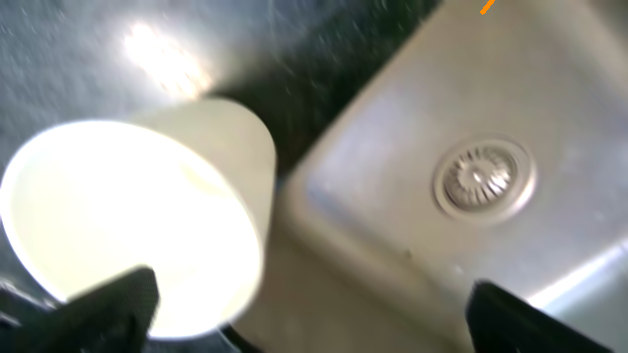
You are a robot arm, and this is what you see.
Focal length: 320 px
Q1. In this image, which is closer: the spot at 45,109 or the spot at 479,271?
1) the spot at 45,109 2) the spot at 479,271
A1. 1

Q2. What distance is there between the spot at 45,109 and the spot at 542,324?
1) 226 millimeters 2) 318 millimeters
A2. 1

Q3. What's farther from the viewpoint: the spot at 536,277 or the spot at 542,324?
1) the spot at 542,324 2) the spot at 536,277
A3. 2

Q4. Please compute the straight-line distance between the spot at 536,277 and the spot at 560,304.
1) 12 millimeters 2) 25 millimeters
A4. 2

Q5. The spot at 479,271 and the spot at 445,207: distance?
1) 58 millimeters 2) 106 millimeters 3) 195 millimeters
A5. 1

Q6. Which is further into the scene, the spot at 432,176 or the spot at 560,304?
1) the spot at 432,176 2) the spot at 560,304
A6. 2

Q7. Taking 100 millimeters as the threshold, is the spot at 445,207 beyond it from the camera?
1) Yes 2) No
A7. 1

